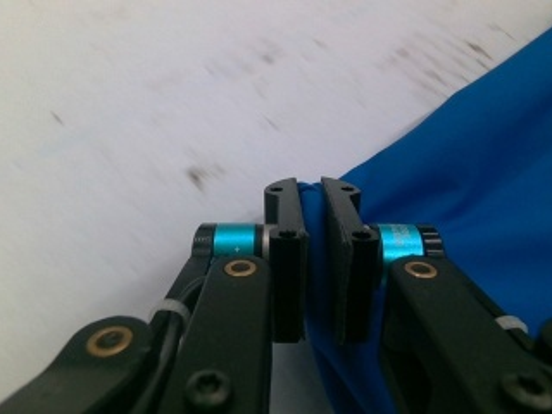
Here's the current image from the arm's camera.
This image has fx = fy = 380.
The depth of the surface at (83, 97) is 149mm.
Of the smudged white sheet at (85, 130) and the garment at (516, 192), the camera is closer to the smudged white sheet.
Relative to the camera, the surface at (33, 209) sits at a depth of 122mm.
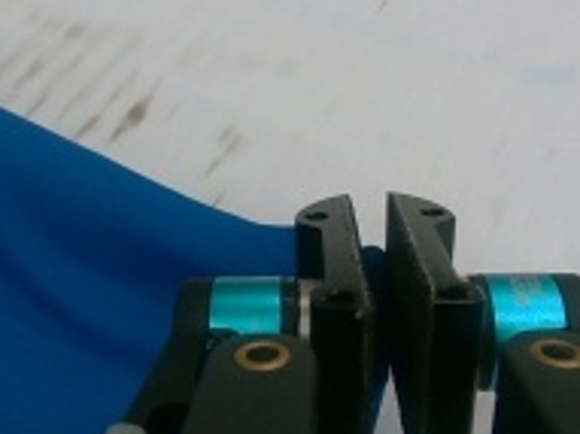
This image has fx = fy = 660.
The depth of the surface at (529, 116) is 173mm.
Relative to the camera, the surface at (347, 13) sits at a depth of 209mm.
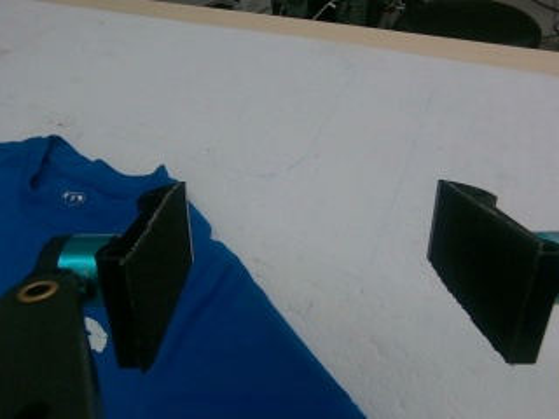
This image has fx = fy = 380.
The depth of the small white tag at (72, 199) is 265mm.
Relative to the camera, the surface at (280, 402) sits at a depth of 177mm.
